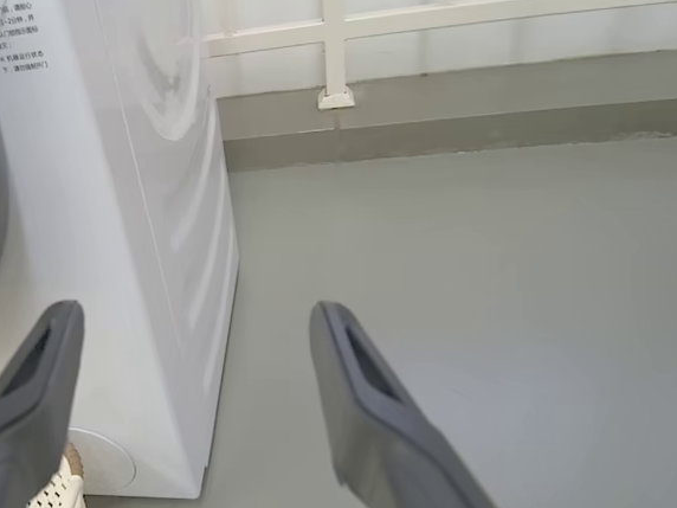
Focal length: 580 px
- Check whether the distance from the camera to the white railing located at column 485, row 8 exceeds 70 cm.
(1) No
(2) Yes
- (2) Yes
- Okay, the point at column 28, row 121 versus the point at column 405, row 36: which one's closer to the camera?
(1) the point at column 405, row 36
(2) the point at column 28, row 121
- (2) the point at column 28, row 121
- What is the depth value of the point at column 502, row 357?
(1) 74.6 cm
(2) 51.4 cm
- (1) 74.6 cm
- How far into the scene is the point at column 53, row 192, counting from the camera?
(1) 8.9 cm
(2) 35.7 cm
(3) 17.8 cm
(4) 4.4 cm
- (2) 35.7 cm
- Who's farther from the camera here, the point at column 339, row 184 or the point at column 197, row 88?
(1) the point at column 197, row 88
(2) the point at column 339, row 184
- (2) the point at column 339, row 184
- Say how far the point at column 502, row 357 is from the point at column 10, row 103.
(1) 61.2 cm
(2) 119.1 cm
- (1) 61.2 cm
